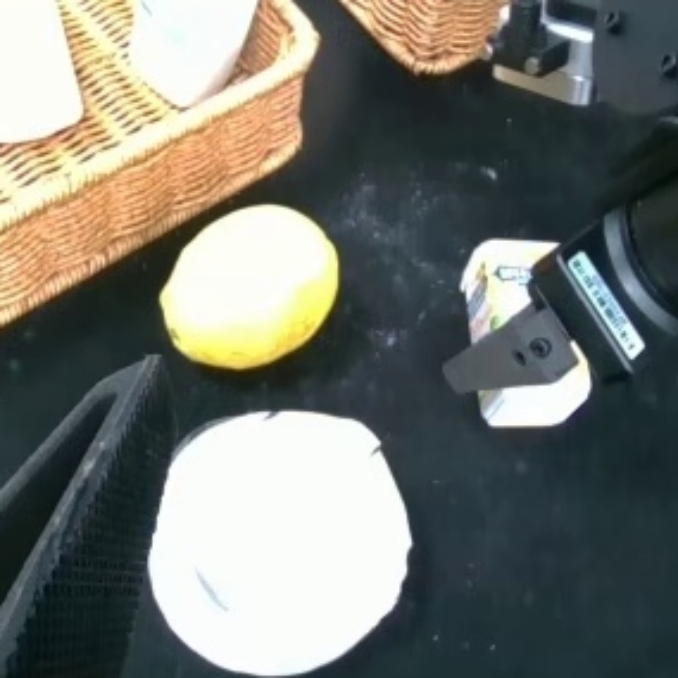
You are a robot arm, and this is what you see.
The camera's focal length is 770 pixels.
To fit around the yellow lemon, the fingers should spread 8 cm.
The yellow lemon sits 32 cm from the camera.
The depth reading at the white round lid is 31 cm.
